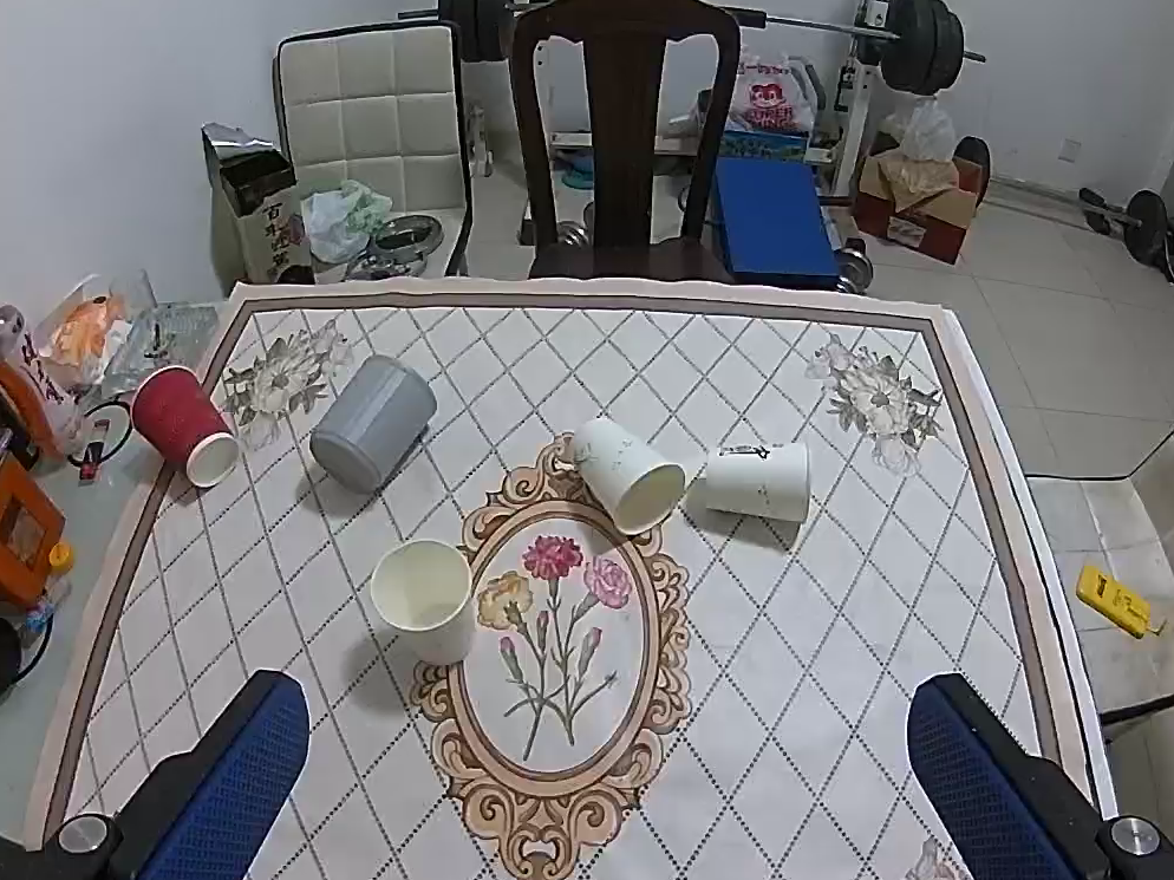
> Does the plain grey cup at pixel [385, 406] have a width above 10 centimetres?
no
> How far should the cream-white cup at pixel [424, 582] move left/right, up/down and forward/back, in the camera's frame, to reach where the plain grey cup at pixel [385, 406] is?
left: 6 centimetres / up: 14 centimetres / forward: 10 centimetres
